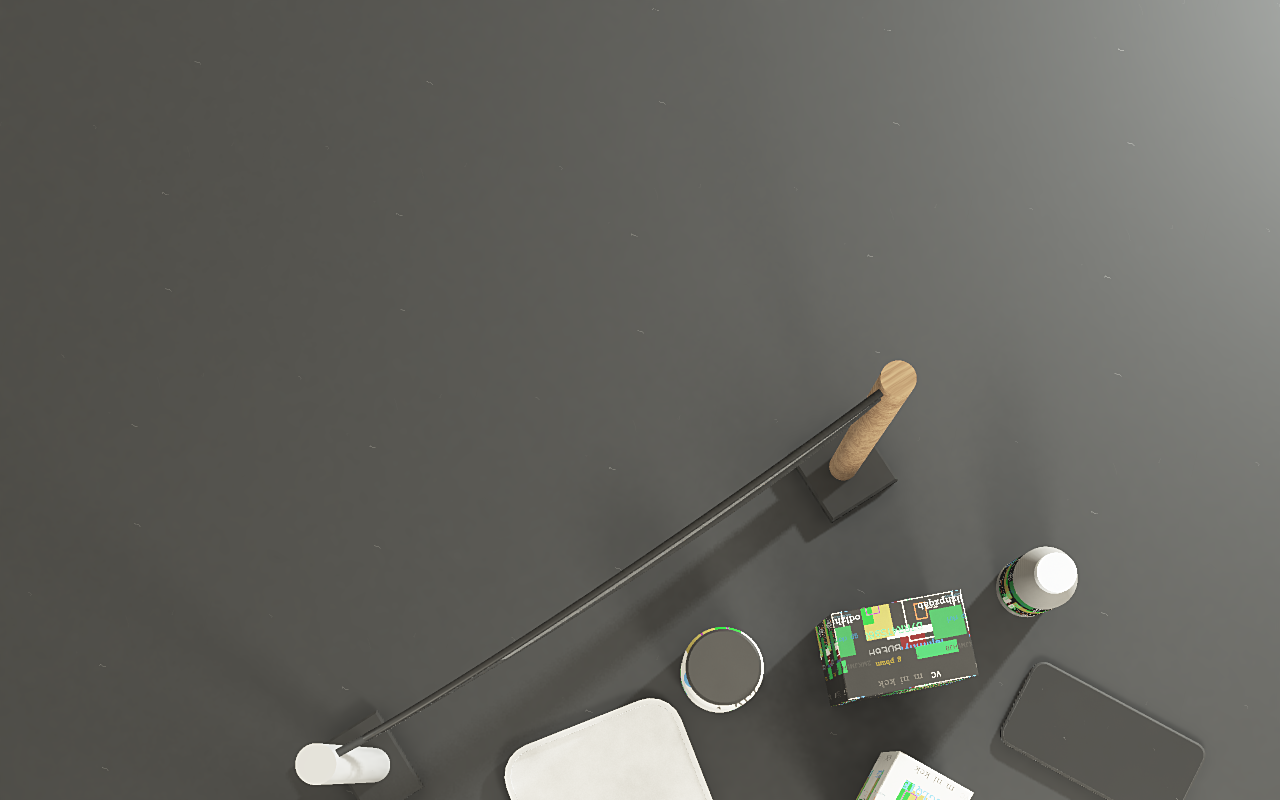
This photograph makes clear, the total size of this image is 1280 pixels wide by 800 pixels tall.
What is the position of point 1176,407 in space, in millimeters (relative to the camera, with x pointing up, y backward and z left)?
(-6, -1814, -445)

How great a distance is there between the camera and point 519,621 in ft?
5.866

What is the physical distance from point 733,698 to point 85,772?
1.761 feet

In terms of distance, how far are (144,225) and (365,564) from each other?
1.133 feet

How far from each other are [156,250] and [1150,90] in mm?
853

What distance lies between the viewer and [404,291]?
183.5cm

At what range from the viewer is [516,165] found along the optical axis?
1852 mm

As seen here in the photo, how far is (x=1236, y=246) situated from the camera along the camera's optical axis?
1.837 meters

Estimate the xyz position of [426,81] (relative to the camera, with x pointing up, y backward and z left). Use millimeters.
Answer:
(272, -1865, 182)

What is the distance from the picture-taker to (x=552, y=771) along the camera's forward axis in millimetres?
1765

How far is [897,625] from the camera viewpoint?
1.623 m

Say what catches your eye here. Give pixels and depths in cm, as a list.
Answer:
- bottle (1037, 582): 165.8 cm
- jar (721, 669): 166.2 cm

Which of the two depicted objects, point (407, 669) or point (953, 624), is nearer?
point (953, 624)

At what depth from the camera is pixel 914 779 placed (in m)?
1.632

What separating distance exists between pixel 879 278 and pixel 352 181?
0.452 metres

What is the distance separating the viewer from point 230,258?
1.840m
